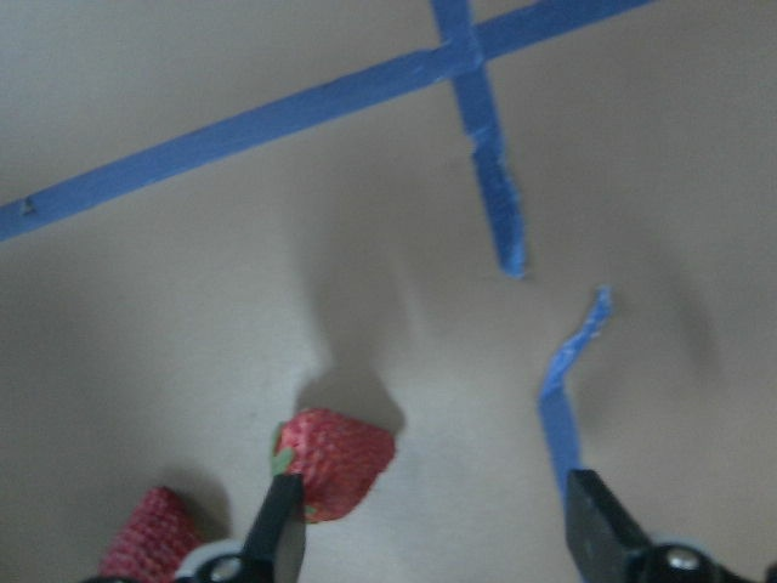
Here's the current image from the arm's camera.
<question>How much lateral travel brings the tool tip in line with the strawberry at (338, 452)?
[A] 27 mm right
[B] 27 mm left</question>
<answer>B</answer>
